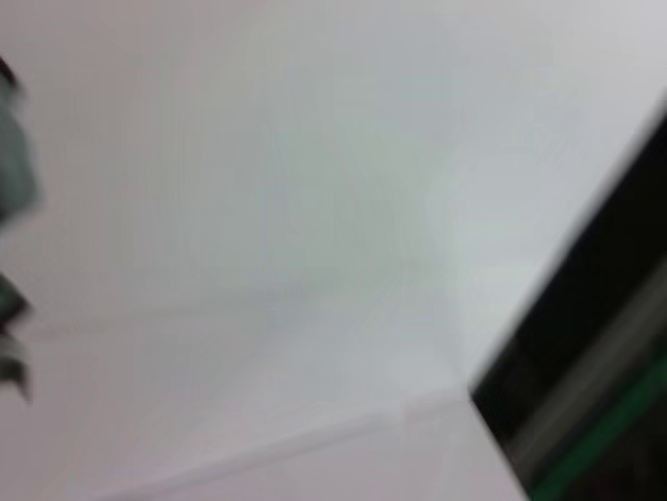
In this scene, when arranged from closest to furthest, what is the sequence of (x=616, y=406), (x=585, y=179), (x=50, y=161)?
(x=50, y=161) → (x=585, y=179) → (x=616, y=406)

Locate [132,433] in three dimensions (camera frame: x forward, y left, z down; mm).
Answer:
(785, 238, 221)

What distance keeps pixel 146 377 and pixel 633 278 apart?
2.37 metres

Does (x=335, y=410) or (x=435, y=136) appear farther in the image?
(x=335, y=410)

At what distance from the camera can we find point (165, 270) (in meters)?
0.60

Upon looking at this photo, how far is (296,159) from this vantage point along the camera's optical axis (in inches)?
22.36

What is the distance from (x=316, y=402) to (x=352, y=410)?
10.0cm

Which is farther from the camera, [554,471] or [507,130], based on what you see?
[554,471]

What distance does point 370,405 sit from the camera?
1032mm

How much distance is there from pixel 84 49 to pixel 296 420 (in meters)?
0.67

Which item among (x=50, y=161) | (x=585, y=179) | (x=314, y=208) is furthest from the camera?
(x=585, y=179)

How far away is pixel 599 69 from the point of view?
71.3 centimetres

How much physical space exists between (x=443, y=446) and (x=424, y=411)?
0.07 metres

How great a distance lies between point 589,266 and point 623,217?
0.26m

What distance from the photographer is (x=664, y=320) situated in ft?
8.27

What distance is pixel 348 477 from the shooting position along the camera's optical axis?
101.8 centimetres

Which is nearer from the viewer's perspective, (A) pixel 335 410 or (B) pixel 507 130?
(B) pixel 507 130

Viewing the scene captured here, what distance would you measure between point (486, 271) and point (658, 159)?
1882 mm

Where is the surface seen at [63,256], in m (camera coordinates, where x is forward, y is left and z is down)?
(0.532, 0.219, 0.002)

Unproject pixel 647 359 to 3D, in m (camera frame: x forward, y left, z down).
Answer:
(2.591, -1.296, 0.428)

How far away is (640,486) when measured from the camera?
2706 millimetres

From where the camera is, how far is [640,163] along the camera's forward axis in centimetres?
249.9

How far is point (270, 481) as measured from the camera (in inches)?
38.37
